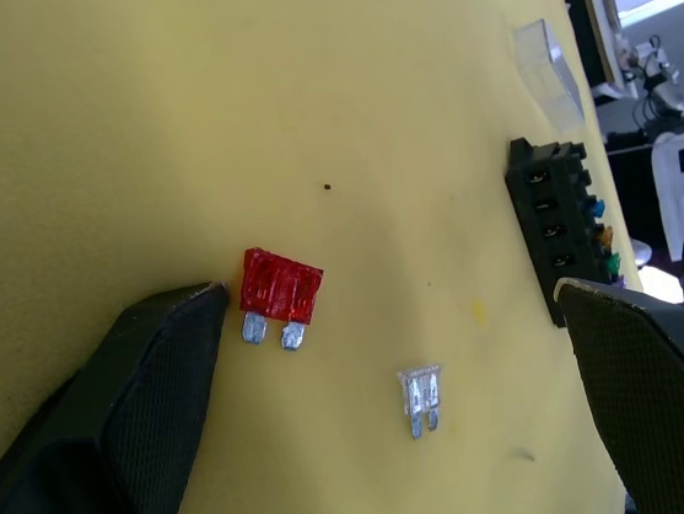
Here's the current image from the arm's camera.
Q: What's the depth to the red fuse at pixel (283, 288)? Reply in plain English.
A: The red fuse at pixel (283, 288) sits about 10.2 centimetres away.
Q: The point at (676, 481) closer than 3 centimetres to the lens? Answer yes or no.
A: No
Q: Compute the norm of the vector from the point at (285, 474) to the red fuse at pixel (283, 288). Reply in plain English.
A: Roughly 3.7 centimetres.
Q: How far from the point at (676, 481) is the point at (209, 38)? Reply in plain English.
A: My estimate is 11.6 centimetres.
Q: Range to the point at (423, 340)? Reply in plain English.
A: Maybe 14.6 centimetres.
